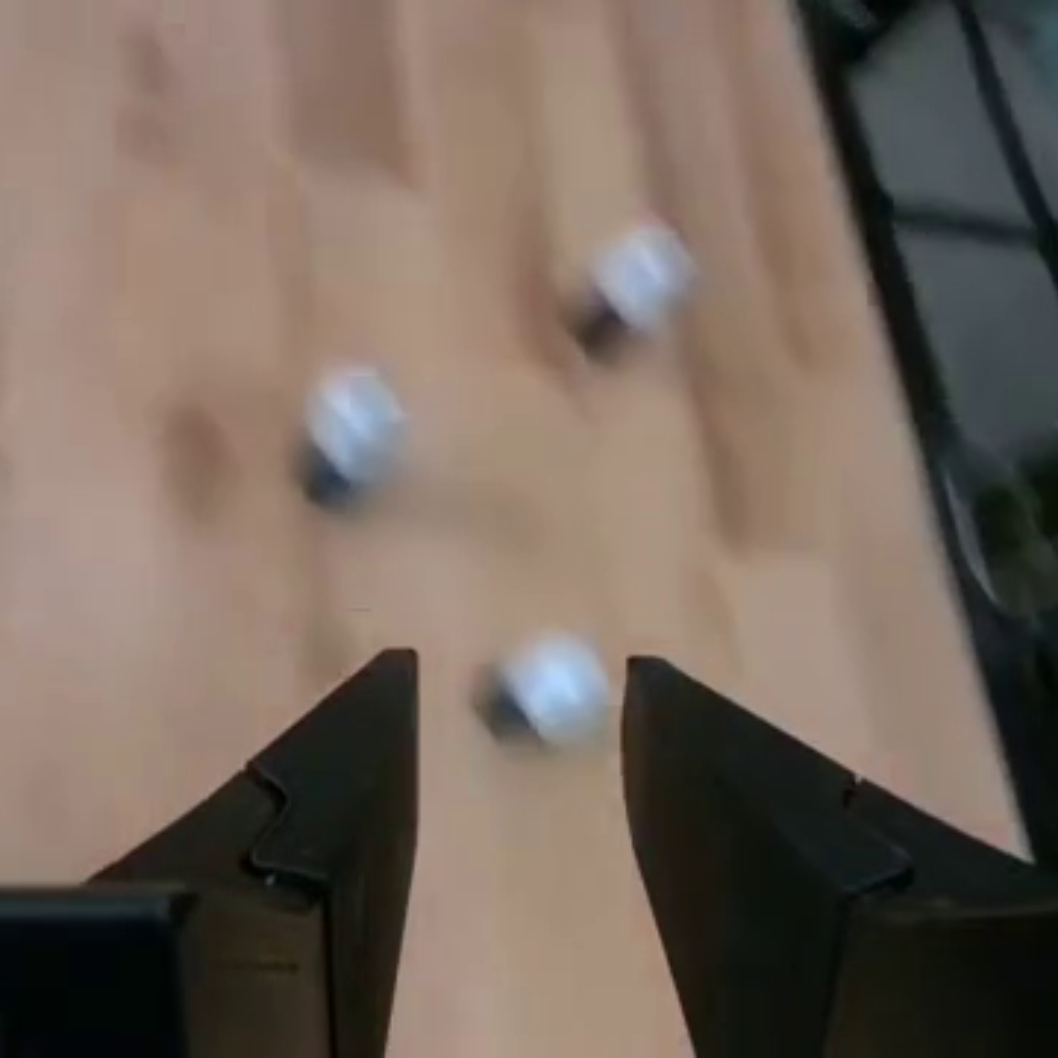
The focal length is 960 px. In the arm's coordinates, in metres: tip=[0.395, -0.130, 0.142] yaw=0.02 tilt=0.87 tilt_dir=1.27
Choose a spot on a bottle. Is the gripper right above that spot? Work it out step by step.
Bottle: pixel (539, 692)
Spot straight below the gripper: (305, 859)
Offset right in the picture: about 0.045 m
Offset up in the picture: about 0.033 m
Picture right, in the arm's axes = (cos(yaw), sin(yaw)) = (cos(0.02), sin(0.02)) = (1.000, 0.020)
Picture up, in the arm's axes = (-sin(yaw), cos(yaw)) = (-0.020, 1.000)
Move = offset right * picture right + offset up * picture up = 0.045 * (1.000, 0.020) + 0.033 * (-0.020, 1.000) = (0.044, 0.034) m
New position = tip + move = (0.395, -0.130) + (0.044, 0.034) = (0.439, -0.096) m
Length of the move = sqrt(0.044^2 + 0.034^2) = 0.056 m
Lined up (within 0.02 m)? 0.056 >= 0.02, so no
